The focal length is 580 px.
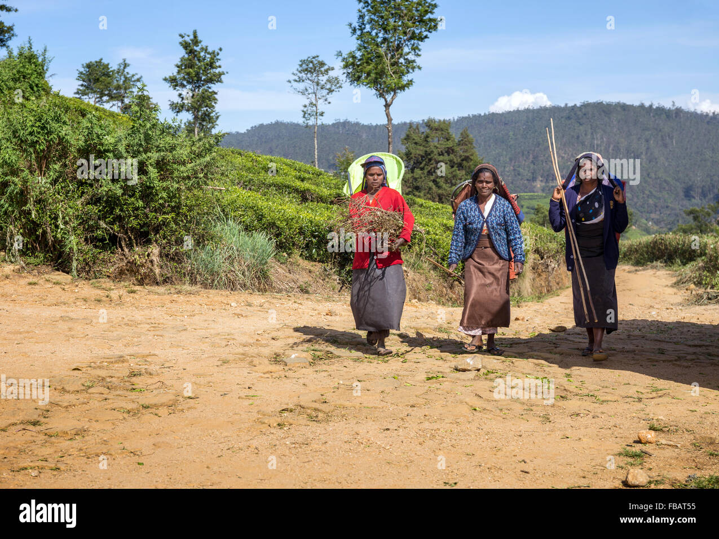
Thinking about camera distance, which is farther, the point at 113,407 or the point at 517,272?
the point at 517,272

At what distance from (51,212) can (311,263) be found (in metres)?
4.33

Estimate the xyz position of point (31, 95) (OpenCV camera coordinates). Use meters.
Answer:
(-8.38, -4.46, 14.74)

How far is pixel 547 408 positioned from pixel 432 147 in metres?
42.1

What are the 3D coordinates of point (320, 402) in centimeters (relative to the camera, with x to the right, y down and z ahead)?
(-30, 101, 439)

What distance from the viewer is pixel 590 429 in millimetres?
3918

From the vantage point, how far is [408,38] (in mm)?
23694

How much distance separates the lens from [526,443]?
363 centimetres

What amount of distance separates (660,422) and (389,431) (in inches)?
75.2

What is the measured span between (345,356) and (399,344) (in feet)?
3.16

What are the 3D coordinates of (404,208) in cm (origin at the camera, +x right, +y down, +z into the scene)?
(47, -64, 613)

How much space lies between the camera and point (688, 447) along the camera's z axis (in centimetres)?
351

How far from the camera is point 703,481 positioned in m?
2.92

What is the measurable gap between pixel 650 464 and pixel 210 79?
3185 cm

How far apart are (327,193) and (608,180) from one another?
10050 mm

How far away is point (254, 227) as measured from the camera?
10.4 meters

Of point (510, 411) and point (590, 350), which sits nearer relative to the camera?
point (510, 411)

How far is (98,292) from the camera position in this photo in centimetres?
775

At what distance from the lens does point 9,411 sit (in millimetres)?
3807

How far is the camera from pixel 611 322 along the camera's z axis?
20.2 ft
